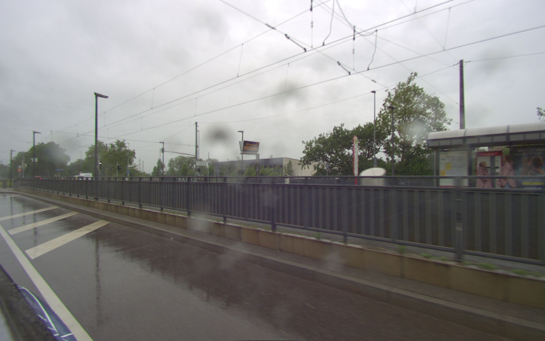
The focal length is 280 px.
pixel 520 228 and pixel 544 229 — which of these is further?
pixel 520 228

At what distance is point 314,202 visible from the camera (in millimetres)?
4509

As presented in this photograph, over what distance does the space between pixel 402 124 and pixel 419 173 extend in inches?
284

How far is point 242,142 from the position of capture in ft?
68.1

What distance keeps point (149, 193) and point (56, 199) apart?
39.3 feet

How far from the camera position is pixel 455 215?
10.7 feet

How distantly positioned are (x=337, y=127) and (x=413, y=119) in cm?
859

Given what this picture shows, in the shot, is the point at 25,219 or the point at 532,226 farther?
the point at 25,219

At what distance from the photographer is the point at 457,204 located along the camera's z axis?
3.22 metres

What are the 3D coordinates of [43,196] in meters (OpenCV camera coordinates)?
(-14.87, 1.71, 18.73)

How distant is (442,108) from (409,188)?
16617 mm

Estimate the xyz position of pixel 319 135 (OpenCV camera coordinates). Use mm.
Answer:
(6790, -4465, 37817)

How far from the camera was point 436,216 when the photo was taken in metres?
3.33

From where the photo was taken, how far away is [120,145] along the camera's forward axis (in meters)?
77.5

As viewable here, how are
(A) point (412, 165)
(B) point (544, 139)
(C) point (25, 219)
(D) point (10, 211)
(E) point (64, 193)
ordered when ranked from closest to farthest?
(C) point (25, 219) → (B) point (544, 139) → (D) point (10, 211) → (E) point (64, 193) → (A) point (412, 165)

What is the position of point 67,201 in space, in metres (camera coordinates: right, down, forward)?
(-10.46, 1.61, 14.73)

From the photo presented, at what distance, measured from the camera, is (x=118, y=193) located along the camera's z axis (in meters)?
10.2

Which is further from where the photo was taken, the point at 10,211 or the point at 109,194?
the point at 10,211

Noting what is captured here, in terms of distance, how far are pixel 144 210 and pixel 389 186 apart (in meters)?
12.4

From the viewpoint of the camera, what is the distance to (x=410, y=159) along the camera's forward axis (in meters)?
27.6

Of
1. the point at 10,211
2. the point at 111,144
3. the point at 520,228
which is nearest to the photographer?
the point at 520,228

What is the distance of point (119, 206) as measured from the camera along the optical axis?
9817 millimetres

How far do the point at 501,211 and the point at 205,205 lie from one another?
5273 millimetres
